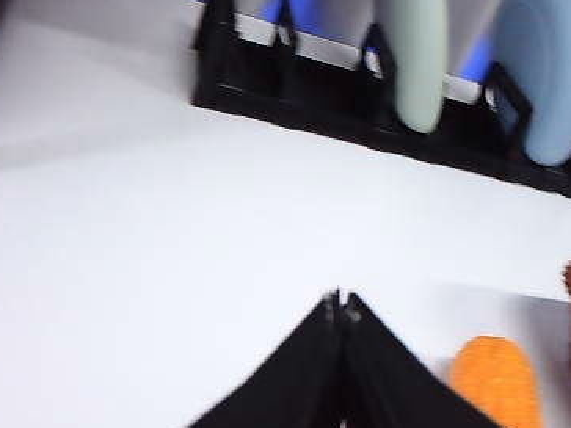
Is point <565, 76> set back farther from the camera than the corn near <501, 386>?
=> yes
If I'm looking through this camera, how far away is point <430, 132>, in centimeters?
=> approximately 63.9 cm
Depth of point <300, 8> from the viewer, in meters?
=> approximately 0.786 m
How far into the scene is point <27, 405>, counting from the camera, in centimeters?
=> approximately 33.5 cm
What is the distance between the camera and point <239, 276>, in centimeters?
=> approximately 44.2 cm
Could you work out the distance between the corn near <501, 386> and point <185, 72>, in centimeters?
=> approximately 37.5 cm
